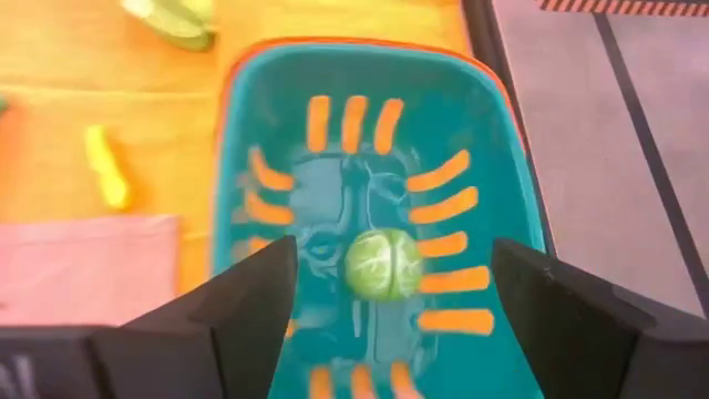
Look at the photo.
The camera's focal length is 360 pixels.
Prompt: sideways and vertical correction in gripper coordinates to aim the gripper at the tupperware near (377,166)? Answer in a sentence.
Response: The alignment correction needed for the tupperware near (377,166) in gripper coordinates is 0.008 metres right and 0.022 metres down.

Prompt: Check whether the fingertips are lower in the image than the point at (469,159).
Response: Yes.

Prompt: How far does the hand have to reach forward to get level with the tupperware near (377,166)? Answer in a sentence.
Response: The forward offset of the tupperware near (377,166) from the gripper's fingertips along the tool axis is 0.177 metres.

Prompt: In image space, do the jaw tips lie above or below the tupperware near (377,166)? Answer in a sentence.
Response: The jaw tips appear below the tupperware near (377,166) in the image.

